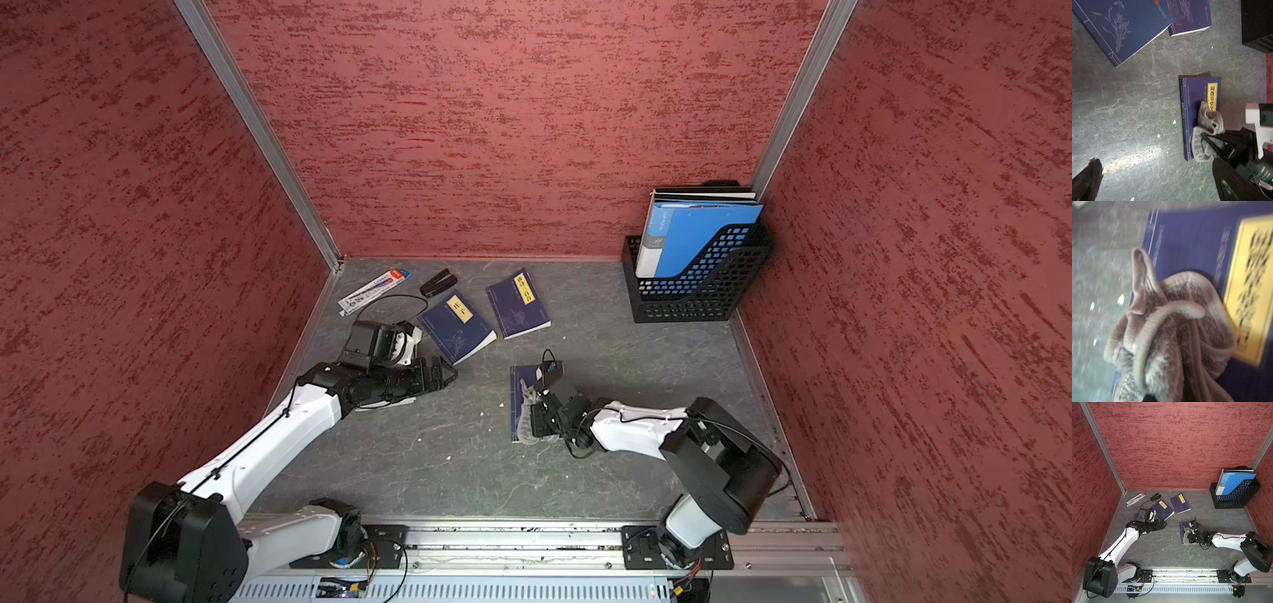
If the gripper moves 100 millimetres in the direction it points, is it still short of the book at <1196, 90>, or not?
Answer:
Yes
Is the book at <1196, 90> right of the gripper or left of it?
Answer:
Right
